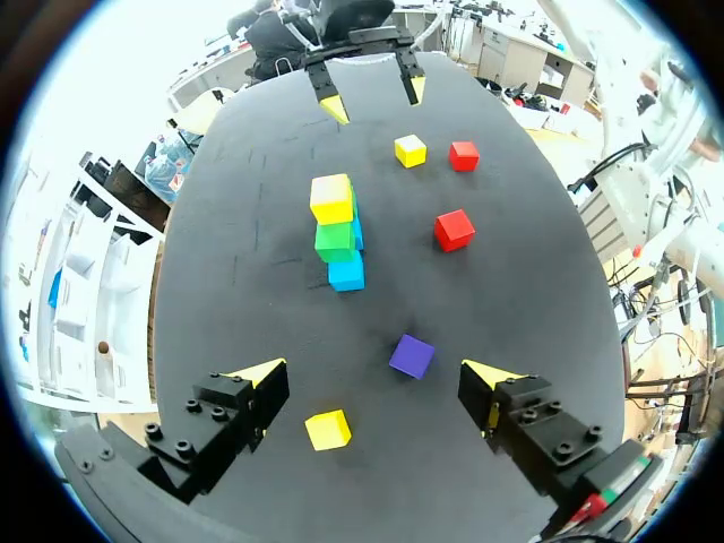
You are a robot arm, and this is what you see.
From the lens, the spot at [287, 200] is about 29.4 centimetres away.
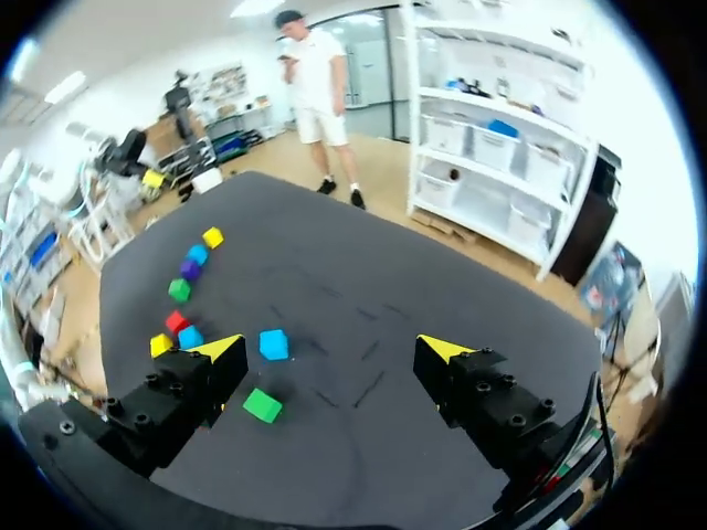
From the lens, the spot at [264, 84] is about 370.7 centimetres away.
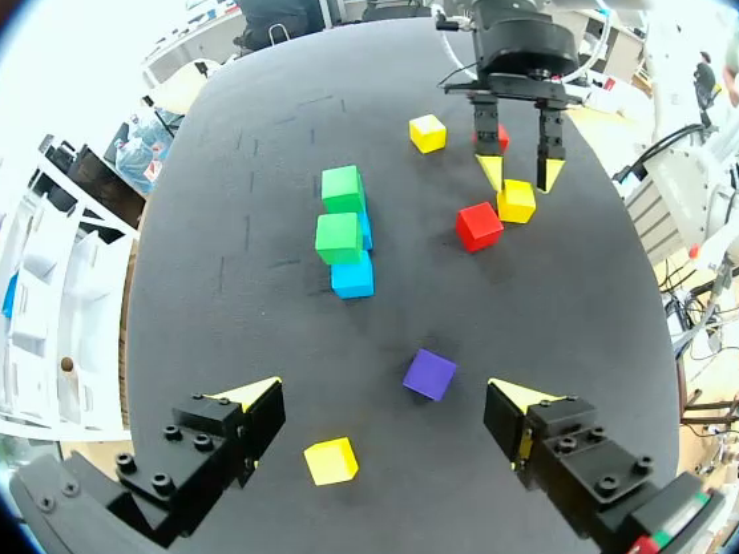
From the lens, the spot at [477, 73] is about 18.8 centimetres away.
